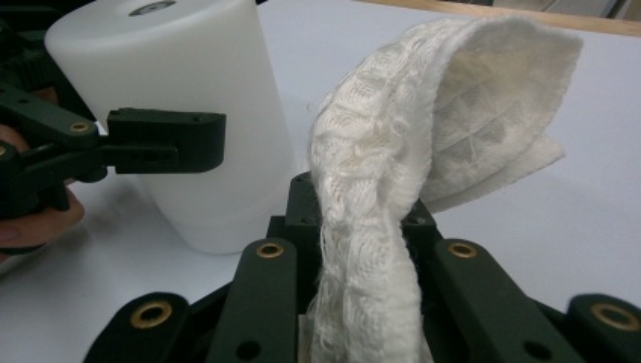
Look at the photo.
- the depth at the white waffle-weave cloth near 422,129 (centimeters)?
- About 7.7 cm.
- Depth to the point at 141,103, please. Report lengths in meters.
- About 0.123 m.
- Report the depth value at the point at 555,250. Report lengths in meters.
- About 0.162 m.
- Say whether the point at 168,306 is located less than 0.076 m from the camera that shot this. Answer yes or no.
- Yes.
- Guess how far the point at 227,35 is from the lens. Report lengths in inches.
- About 4.8 in.
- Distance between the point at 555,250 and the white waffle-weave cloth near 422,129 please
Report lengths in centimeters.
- About 13.4 cm.
